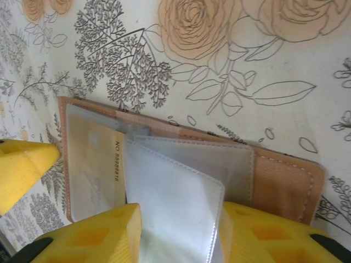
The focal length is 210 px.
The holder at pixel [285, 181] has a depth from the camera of 0.080 meters.
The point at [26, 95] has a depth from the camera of 0.198 meters.
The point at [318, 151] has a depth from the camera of 0.073 meters.
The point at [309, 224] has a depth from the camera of 0.078 meters.
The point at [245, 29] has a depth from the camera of 0.080 meters.
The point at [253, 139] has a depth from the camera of 0.085 meters.
